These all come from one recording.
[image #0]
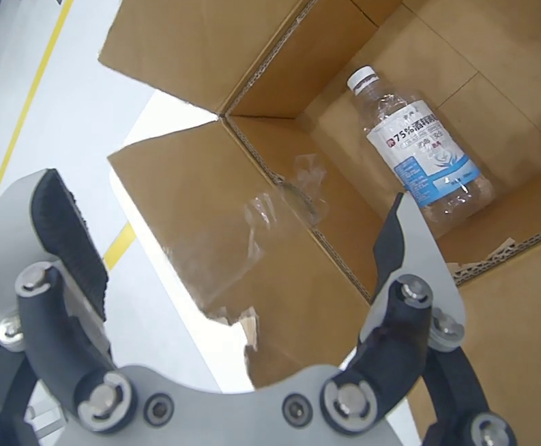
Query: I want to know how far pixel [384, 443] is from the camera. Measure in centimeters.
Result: 6.4 cm
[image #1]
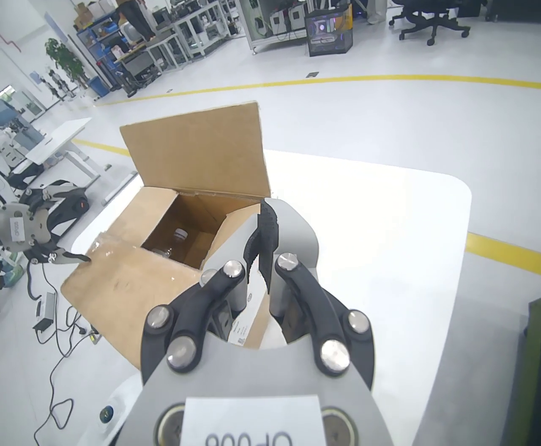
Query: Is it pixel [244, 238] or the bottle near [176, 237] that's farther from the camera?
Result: the bottle near [176, 237]
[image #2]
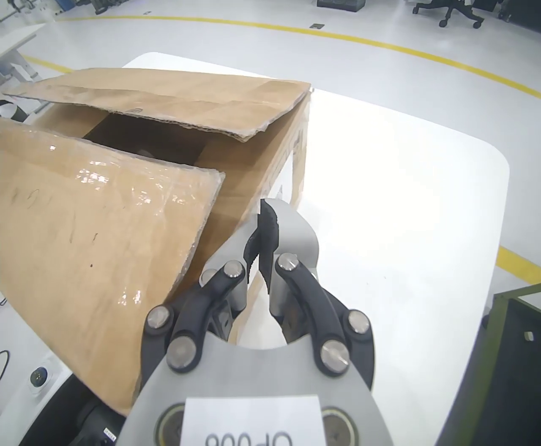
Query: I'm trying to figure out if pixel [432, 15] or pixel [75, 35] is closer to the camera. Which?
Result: pixel [432, 15]
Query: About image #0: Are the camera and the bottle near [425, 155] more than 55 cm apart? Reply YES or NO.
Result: NO
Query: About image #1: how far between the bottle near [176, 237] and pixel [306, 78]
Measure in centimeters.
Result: 236.1 cm
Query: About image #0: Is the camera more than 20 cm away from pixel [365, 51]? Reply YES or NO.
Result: YES
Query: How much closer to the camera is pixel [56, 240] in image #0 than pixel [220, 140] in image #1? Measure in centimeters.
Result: 18.0 cm
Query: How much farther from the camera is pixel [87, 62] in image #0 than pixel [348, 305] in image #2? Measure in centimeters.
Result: 140.9 cm
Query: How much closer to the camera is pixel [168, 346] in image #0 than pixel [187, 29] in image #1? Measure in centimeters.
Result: 236.7 cm
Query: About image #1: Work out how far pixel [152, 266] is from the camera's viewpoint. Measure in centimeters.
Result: 28.3 cm
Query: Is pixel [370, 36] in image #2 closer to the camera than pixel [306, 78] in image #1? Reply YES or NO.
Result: YES
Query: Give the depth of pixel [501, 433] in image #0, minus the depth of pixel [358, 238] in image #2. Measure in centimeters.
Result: -19.4 cm
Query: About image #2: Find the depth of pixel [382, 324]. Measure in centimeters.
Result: 21.9 cm
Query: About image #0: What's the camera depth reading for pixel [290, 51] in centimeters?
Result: 30.9 cm
